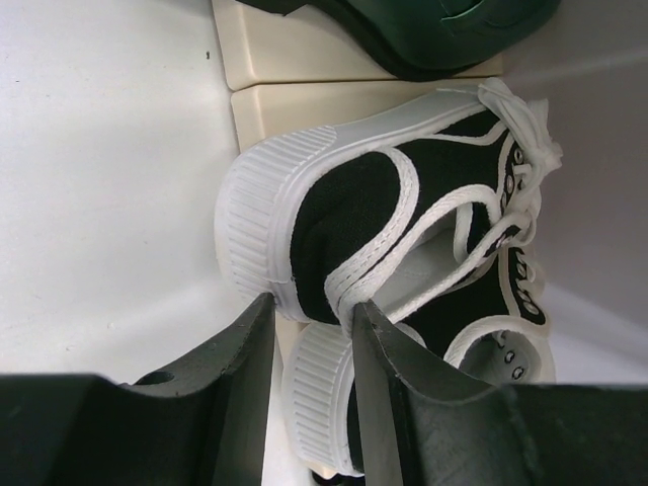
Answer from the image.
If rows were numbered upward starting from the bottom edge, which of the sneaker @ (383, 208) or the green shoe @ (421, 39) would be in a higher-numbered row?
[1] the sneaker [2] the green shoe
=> 2
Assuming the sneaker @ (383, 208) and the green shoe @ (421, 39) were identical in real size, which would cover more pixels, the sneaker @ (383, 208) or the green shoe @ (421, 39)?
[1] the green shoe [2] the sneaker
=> 2
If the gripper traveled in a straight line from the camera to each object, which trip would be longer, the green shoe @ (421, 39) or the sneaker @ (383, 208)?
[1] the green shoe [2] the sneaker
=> 1
